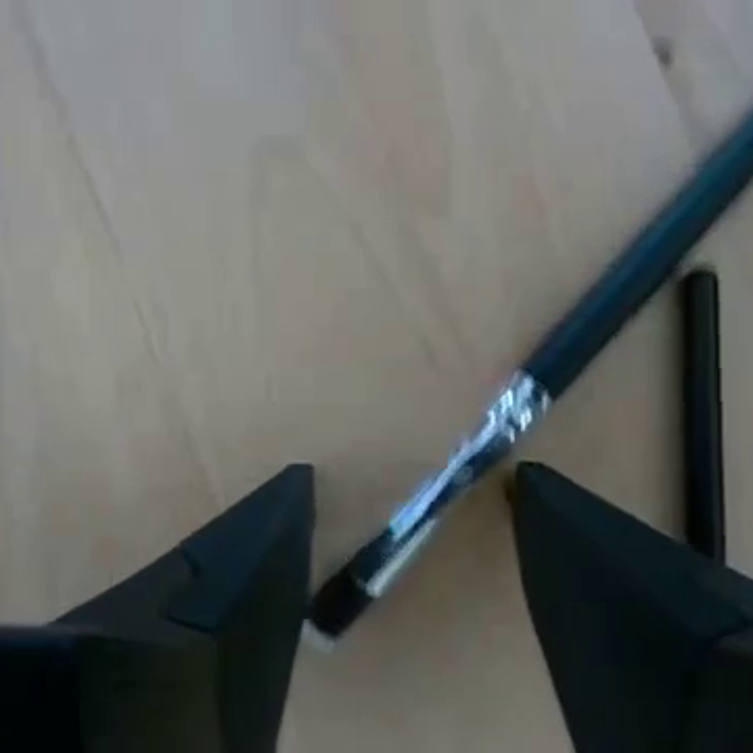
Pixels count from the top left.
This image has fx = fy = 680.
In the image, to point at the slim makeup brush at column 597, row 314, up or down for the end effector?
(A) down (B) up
(B)

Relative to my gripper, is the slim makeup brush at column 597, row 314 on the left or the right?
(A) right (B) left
(A)

